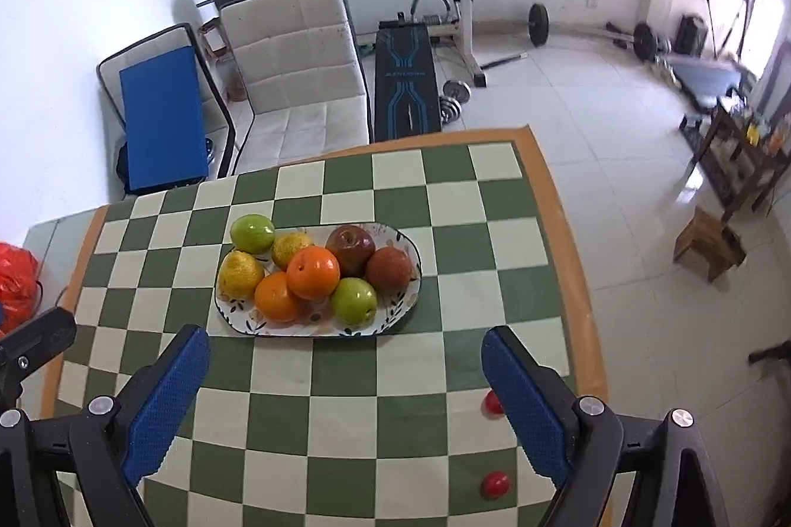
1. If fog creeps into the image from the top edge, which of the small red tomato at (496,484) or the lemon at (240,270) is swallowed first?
the lemon
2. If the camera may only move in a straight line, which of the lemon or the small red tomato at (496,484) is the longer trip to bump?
the lemon
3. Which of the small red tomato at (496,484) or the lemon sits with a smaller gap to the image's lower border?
the small red tomato
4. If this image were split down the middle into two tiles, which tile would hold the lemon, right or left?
left
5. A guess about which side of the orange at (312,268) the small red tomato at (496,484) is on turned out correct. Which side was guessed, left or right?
right
